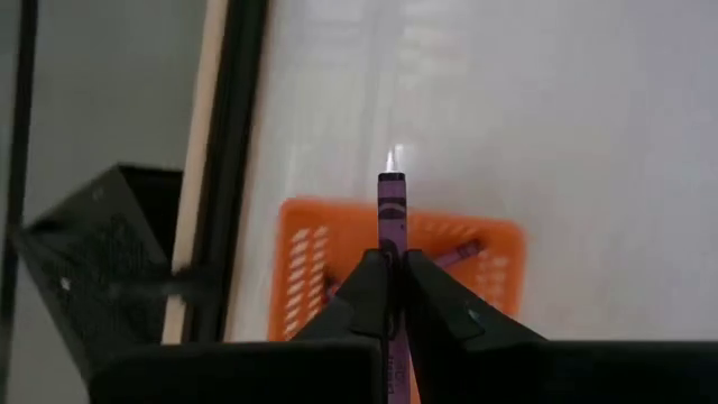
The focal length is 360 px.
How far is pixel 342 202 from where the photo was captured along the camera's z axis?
8.54 inches

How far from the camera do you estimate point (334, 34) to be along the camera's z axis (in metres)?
0.218

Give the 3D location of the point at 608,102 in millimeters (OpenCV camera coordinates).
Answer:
(127, -53, 186)

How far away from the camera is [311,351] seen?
35 mm

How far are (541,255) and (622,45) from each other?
116mm

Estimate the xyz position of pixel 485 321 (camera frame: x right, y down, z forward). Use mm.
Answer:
(22, 21, 65)

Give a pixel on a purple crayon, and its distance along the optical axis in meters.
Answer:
(390, 208), 0.099 meters

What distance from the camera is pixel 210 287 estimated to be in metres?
0.229

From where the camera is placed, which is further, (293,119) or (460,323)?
(293,119)

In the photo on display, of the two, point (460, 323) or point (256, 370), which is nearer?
point (256, 370)

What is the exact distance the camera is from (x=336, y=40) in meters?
0.218

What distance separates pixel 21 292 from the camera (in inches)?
49.81

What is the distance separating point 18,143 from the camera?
1.197m

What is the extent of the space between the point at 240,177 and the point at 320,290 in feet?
0.293

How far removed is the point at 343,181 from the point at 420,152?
48 mm

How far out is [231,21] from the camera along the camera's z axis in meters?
0.226

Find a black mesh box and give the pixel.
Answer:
(107, 242)

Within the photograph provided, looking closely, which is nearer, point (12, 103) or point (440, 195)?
point (440, 195)

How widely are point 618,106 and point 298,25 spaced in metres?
0.185
